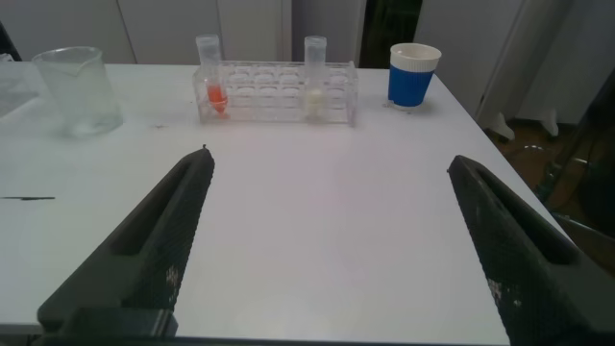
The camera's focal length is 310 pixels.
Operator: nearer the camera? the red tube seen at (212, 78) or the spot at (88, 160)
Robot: spot at (88, 160)
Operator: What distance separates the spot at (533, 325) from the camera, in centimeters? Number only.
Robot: 7.5
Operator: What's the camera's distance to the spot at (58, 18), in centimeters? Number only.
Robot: 120.9
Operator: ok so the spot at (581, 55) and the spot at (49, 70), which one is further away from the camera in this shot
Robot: spot at (581, 55)
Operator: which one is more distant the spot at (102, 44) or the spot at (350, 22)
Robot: spot at (102, 44)
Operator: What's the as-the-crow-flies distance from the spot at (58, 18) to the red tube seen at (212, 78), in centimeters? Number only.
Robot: 120.9
